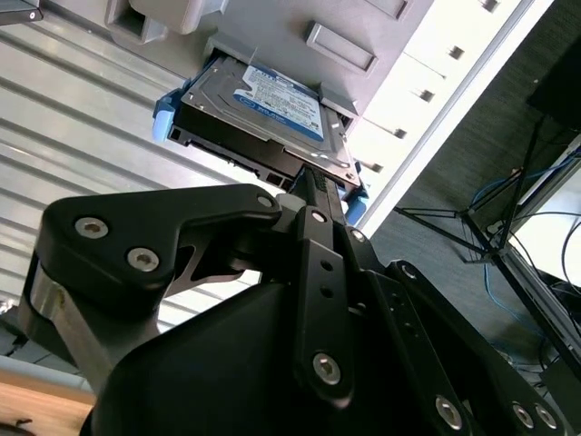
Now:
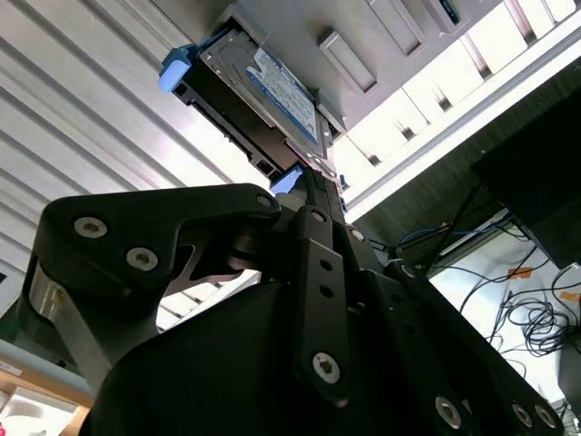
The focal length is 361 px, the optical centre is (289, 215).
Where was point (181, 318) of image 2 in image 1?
hidden
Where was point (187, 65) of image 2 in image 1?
[171, 112]
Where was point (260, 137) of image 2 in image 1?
[261, 153]
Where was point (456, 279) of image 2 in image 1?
[545, 225]
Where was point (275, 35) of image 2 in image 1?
[263, 48]
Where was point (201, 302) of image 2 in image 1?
hidden
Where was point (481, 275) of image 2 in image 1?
[575, 213]
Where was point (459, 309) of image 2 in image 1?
[560, 256]
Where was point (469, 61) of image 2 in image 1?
out of view
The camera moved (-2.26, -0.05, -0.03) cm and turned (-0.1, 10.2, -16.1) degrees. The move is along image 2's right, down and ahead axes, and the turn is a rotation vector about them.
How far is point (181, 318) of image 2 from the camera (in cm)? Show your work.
Same point in image 1: hidden, so can't triangulate
Depth ~ 47.8 cm
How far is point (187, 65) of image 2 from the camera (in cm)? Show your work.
Same point in image 1: (171, 112)
Lens distortion: small
Corrected for the turn = (171, 112) rotated by (0.1, -10.2, 16.1) degrees = (133, 64)
Shift in x = 133 - 187 = -54 px
Pixels from centre = 133 - 289 = -156 px
Depth = (focal length * move right - pixels from centre * move ahead) / shift = (361 * (-2.26) - (-156) * (-0.03)) / (-54) = (-815.86 - 4.68) / (-54) = -820.54 / (-54) = 15.2 cm
